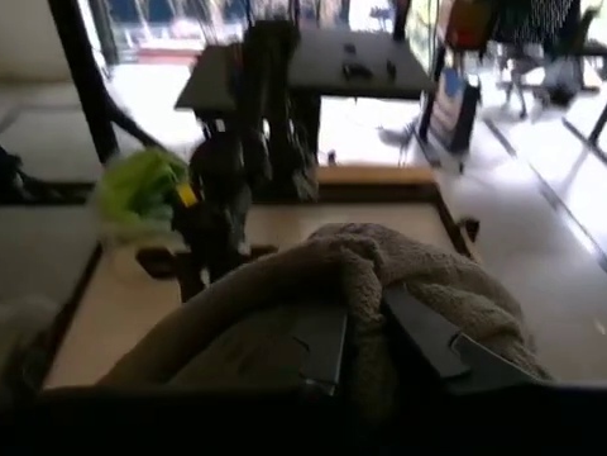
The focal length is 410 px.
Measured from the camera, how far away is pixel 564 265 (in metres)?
2.016

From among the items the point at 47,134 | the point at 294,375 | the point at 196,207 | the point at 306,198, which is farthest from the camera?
the point at 47,134

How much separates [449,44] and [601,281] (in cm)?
150.8

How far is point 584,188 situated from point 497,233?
2.894 ft

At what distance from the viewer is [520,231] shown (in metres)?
2.214

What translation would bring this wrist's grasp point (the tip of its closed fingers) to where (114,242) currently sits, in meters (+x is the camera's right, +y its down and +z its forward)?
(-0.328, 0.006, 0.584)

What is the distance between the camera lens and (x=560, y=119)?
326.5 centimetres

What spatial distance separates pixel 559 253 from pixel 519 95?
1.963 m

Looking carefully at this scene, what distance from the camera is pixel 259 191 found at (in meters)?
0.962

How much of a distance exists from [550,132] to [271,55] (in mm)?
3214

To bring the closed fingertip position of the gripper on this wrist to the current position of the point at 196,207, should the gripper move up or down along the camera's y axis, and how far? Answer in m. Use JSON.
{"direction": "up", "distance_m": 0.043}

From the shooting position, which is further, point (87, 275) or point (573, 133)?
point (573, 133)

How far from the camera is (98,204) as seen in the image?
731 millimetres

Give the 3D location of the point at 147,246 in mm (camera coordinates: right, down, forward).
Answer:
(-263, 31, 706)

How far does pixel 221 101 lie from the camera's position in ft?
4.125

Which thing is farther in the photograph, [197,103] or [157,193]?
[197,103]

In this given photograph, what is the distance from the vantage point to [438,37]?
93.93 inches

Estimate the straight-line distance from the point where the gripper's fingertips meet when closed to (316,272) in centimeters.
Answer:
1.5

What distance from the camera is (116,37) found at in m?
3.301

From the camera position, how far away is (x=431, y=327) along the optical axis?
0.246ft

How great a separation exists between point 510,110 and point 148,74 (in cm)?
304.5

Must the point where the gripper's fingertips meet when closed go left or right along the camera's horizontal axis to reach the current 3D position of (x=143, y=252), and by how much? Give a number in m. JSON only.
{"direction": "left", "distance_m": 0.212}

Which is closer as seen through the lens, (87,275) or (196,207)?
(196,207)

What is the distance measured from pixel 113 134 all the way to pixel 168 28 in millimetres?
2823

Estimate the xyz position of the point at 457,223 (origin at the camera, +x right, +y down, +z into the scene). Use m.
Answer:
(0.344, -0.010, 0.897)

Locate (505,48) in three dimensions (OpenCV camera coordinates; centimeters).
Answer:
(114.7, -101.7, 225.3)

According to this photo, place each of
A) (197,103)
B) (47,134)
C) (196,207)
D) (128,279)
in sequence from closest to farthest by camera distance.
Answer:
(196,207), (128,279), (197,103), (47,134)
